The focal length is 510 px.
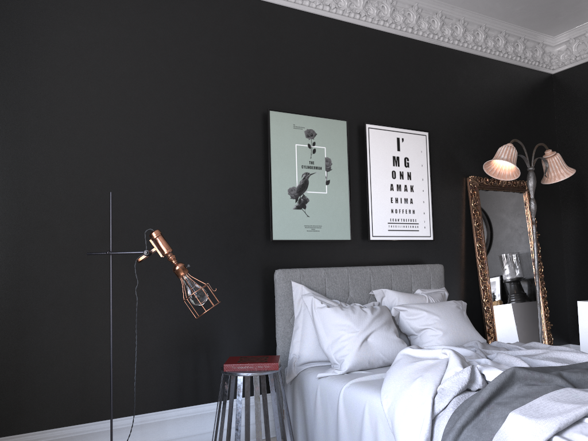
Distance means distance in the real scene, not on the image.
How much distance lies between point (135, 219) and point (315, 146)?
161 centimetres

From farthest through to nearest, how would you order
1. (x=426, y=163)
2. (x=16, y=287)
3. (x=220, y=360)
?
(x=426, y=163)
(x=220, y=360)
(x=16, y=287)

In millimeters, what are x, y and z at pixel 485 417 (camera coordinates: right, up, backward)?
(851, -832, -2263)

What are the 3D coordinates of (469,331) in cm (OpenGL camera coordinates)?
(138, -79, -401)

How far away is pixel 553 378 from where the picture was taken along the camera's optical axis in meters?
2.39

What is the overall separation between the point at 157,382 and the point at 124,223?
3.76 feet

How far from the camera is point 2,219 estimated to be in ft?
10.5

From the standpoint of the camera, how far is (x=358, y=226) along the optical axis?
179 inches

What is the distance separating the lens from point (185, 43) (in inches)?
152

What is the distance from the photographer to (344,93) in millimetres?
4569

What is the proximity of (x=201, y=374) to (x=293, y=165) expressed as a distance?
1792mm

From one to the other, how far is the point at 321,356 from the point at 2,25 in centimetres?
309

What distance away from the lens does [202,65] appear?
3922mm

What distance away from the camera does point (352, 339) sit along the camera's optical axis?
11.6 ft

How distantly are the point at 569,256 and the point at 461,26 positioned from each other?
289 cm

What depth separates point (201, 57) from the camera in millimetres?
3926

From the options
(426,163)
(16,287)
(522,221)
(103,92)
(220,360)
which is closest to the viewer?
(16,287)

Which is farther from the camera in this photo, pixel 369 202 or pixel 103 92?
pixel 369 202

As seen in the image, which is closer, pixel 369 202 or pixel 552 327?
pixel 369 202

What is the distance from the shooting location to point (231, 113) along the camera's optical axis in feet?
13.2

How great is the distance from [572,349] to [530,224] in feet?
8.00

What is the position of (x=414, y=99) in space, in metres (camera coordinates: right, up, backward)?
(1.18, 1.28, -4.98)
